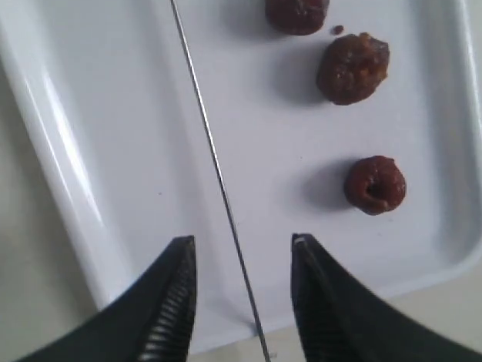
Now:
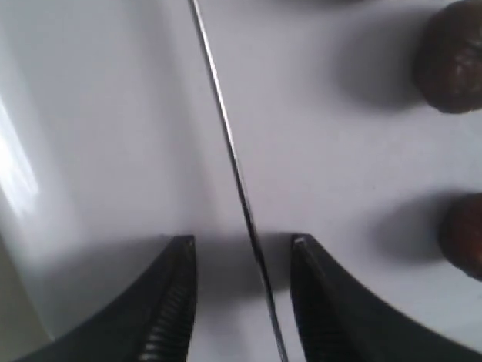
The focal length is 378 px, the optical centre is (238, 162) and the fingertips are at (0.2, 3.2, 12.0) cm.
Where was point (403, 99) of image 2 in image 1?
[313, 98]
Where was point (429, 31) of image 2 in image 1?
[326, 54]
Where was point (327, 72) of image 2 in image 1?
[266, 83]
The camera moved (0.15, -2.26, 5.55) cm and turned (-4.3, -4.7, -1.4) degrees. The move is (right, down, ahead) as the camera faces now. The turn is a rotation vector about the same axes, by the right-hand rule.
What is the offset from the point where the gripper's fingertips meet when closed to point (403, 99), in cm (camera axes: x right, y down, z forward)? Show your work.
Match in image 1: (313, 98)
Lens distortion: small
With the camera's turn undone = (313, 98) rotated by (4.3, 4.7, 1.4) degrees = (349, 69)
Shift in x = 349 - 403 = -54 px
Pixels from centre = 349 - 238 = 111 px
Depth = (focal length × move right - pixels from centre × move ahead) / shift = (378 × 0.15 - 111 × 5.55) / (-54) = (56.7 - 616.05) / (-54) = -559.35 / (-54) = 10.4 cm
Right of the camera = (x - centre x) × depth / focal length = (403 - 238) × 10.4 / 378 = 4.5 cm
Down from the camera = (y - centre y) × depth / focal length = (99 - 162) × 10.4 / 378 = -1.7 cm
From the fingertips = (right, down, depth) - fingertips = (4.5, -1.7, 10.4) - (0.2, 3.2, 12.0) = (4.3, -4.9, -1.6) cm
Between the fingers? no
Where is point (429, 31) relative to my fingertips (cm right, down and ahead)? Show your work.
Match in image 1: (326, 54)
Lens distortion: small
With the camera's turn undone = (326, 54) rotated by (4.3, 4.7, 1.4) degrees = (365, 22)
Shift in x = 365 - 429 = -64 px
Pixels from centre = 365 - 238 = 127 px
Depth = (focal length × move right - pixels from centre × move ahead) / shift = (378 × 0.15 - 127 × 5.55) / (-64) = (56.7 - 704.85) / (-64) = -648.15 / (-64) = 10.1 cm
Right of the camera = (x - centre x) × depth / focal length = (429 - 238) × 10.1 / 378 = 5.1 cm
Down from the camera = (y - centre y) × depth / focal length = (31 - 162) × 10.1 / 378 = -3.5 cm
From the fingertips = (right, down, depth) - fingertips = (5.1, -3.5, 10.1) - (0.2, 3.2, 12.0) = (4.9, -6.7, -1.9) cm
Between the fingers? no
